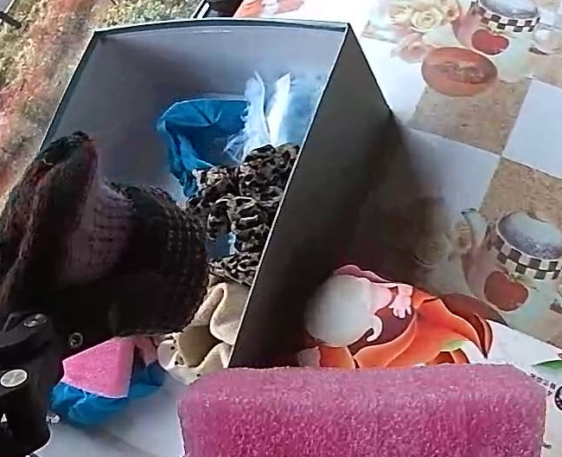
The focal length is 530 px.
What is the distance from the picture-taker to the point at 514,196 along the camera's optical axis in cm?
29.7

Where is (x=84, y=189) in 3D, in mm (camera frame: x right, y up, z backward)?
(-56, 13, -146)

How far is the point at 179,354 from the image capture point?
0.297m

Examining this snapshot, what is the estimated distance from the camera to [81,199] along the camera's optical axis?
14.5cm

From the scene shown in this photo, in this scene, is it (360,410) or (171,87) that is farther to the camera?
(171,87)

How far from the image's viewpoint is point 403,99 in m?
0.348

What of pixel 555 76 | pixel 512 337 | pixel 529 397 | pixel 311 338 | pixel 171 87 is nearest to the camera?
pixel 529 397

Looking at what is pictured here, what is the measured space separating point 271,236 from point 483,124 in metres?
0.165

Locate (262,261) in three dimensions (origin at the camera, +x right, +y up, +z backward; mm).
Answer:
(-8, -15, -244)

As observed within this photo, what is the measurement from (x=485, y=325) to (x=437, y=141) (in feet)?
0.467

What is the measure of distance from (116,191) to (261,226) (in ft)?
0.400

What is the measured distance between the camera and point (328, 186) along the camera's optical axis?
0.287 metres

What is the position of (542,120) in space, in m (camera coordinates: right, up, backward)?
(0.160, 0.073, -0.302)

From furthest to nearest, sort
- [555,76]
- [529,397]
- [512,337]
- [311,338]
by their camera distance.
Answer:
[555,76] > [311,338] > [512,337] > [529,397]

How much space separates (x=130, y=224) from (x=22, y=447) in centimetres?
7.6

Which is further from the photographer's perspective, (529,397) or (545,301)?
(545,301)

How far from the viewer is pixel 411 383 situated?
3.64 inches

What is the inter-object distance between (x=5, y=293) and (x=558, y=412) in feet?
0.718

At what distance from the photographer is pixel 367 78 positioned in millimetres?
302

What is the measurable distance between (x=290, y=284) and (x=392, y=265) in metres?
0.078

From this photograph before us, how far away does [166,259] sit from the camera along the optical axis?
16.6 cm

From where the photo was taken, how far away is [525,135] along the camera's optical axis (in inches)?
11.99

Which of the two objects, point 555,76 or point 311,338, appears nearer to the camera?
point 311,338
